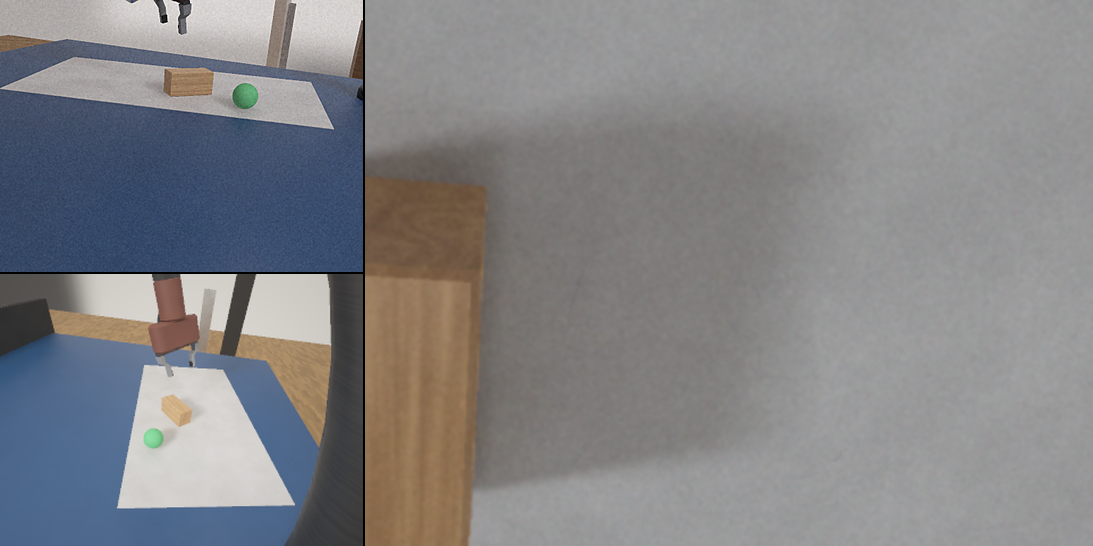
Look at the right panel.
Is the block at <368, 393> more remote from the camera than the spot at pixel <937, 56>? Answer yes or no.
No
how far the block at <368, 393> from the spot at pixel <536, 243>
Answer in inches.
2.1 in
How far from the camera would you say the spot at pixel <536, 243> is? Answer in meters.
0.171 m
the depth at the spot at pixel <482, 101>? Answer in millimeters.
156 mm
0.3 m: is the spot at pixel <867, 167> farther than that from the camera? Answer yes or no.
No
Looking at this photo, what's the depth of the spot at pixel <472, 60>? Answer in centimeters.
15.2 cm
